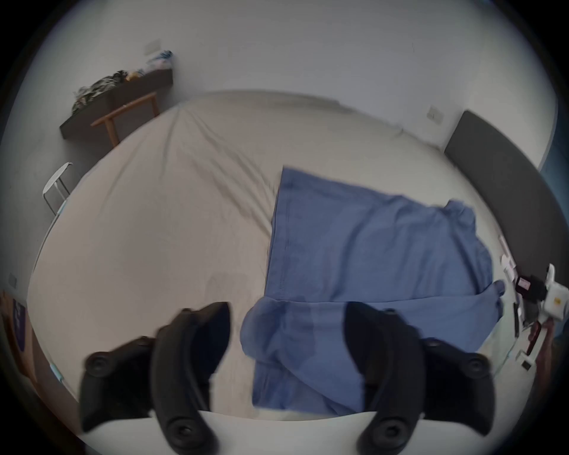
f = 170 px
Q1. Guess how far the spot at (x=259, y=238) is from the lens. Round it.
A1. 24 centimeters

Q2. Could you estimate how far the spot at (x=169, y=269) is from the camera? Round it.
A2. 19 centimeters

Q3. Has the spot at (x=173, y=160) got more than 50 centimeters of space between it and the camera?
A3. no

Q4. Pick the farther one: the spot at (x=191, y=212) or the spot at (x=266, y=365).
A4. the spot at (x=191, y=212)

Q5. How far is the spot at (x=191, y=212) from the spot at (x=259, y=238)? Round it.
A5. 12 centimeters

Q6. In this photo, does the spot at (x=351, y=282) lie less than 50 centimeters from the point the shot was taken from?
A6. yes

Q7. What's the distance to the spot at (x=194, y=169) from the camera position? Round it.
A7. 31 centimeters

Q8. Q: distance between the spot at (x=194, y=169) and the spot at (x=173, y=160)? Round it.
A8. 9 centimeters

